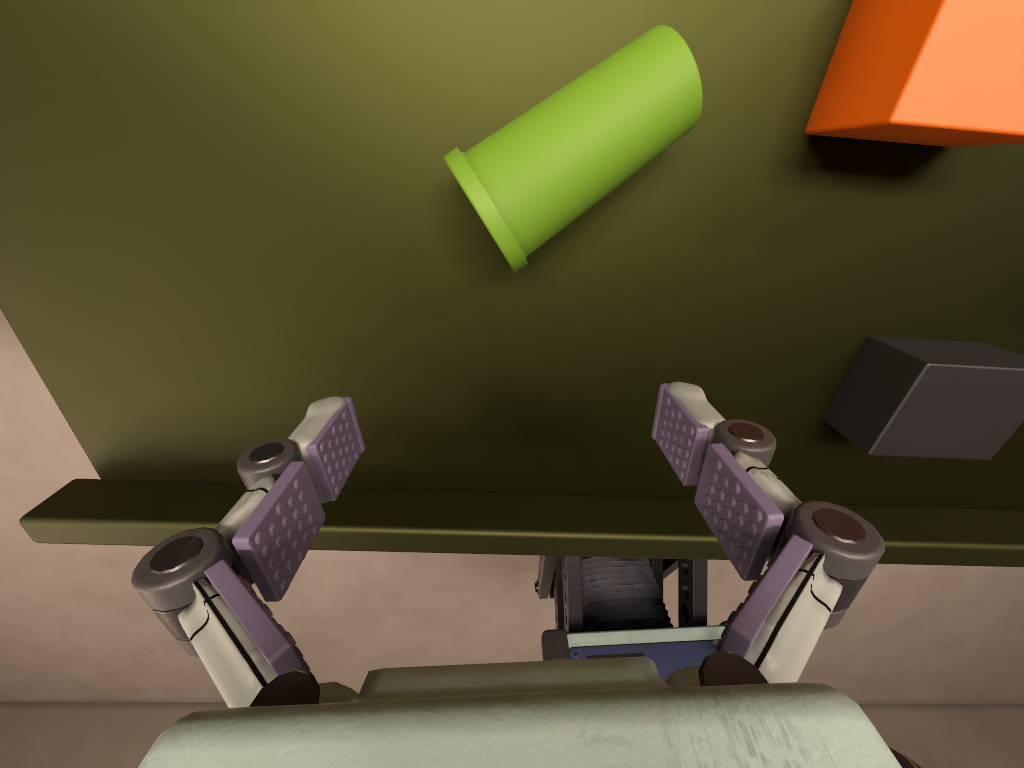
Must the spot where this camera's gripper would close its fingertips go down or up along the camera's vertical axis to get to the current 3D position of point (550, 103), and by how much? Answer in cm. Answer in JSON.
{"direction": "up", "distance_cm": 14.6}

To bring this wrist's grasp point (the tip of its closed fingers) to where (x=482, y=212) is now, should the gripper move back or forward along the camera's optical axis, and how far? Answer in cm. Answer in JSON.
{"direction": "forward", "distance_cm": 4.4}

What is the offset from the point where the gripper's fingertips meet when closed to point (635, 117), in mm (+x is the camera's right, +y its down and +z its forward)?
(60, -136, 41)

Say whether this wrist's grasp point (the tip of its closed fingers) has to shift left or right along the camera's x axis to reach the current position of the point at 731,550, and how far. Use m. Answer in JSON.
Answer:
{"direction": "right", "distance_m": 0.056}

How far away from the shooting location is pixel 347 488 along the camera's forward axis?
1.164 ft

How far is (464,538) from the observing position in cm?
32.4

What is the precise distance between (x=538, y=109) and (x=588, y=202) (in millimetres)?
49

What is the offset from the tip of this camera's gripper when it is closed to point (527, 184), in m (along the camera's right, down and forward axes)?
(0.009, -0.107, 0.045)

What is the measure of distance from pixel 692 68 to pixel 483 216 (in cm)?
11.6

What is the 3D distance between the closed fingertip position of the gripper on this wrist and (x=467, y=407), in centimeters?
18.4

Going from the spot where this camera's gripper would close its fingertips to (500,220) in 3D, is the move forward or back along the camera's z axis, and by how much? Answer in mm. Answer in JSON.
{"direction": "forward", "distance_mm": 46}

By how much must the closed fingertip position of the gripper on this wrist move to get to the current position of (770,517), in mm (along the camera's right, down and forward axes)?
(57, 17, -58)

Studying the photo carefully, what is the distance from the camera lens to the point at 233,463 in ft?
1.124

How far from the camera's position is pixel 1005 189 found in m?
0.250

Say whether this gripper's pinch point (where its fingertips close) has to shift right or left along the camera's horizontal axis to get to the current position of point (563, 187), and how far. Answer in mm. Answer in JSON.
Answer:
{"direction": "right", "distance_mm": 27}

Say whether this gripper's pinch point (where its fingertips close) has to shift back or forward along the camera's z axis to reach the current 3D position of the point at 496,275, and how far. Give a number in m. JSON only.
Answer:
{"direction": "forward", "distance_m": 0.129}

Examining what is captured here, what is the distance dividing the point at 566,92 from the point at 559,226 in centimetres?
5.9

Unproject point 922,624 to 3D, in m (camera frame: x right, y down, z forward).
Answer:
(1.995, 1.169, 1.873)

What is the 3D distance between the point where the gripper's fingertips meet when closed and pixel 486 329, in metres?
0.158

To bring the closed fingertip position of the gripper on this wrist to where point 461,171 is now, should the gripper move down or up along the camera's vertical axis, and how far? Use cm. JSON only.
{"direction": "up", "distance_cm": 11.2}
